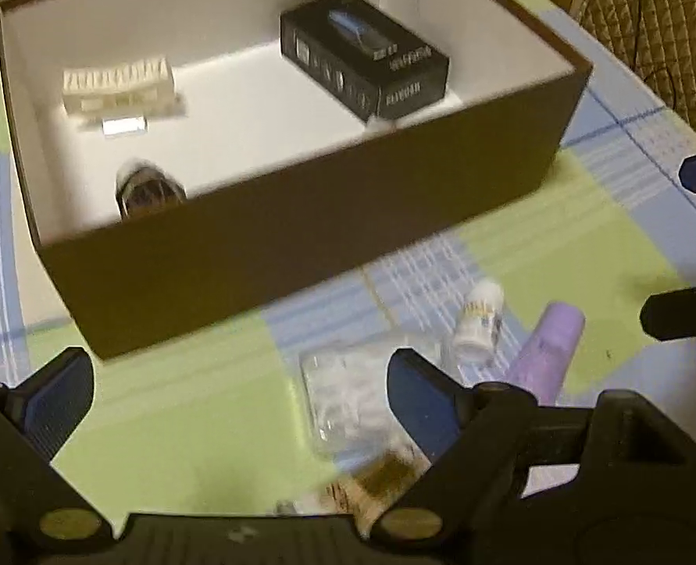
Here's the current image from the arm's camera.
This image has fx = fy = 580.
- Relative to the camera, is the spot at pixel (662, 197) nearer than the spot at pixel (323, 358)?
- no
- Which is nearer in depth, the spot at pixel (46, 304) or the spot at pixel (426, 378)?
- the spot at pixel (426, 378)
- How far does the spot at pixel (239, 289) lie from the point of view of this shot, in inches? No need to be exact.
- 13 in
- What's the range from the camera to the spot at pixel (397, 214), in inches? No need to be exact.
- 14 in
